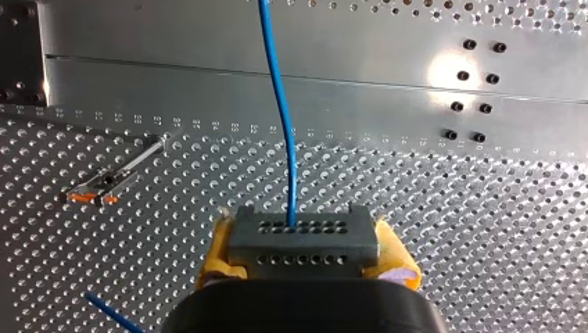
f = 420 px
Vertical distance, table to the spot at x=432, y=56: 0.0 centimeters
